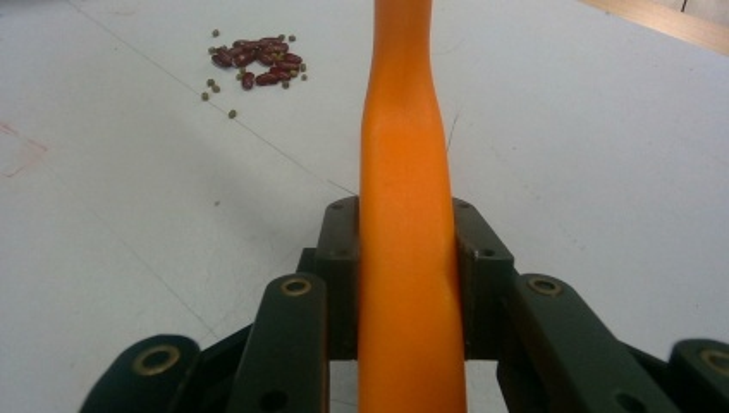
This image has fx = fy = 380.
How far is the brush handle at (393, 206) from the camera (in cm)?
9.4
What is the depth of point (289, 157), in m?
0.218
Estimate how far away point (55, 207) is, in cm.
19.2
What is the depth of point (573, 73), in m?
0.277
